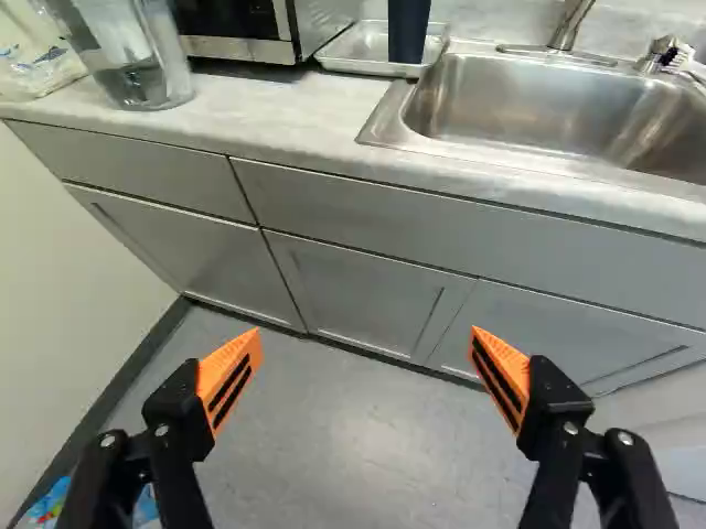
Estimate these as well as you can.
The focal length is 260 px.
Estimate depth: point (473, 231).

Roughly 40 centimetres.

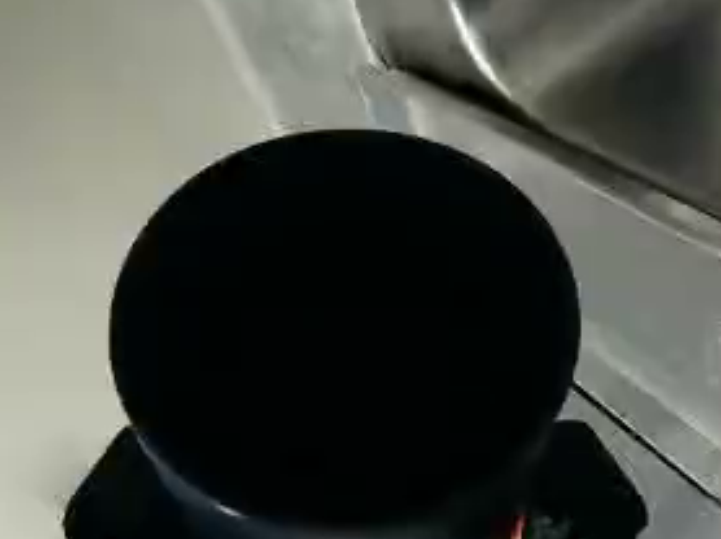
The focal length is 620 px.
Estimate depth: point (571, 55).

Roughly 36 centimetres.

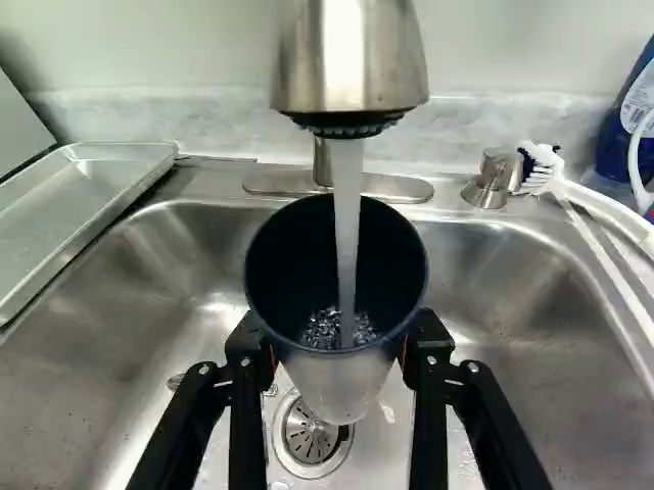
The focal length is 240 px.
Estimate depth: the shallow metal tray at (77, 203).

Roughly 35 centimetres.

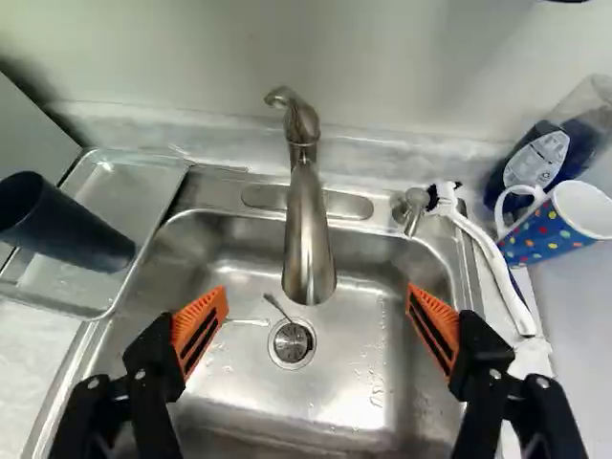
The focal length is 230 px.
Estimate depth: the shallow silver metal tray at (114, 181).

Roughly 48 centimetres.

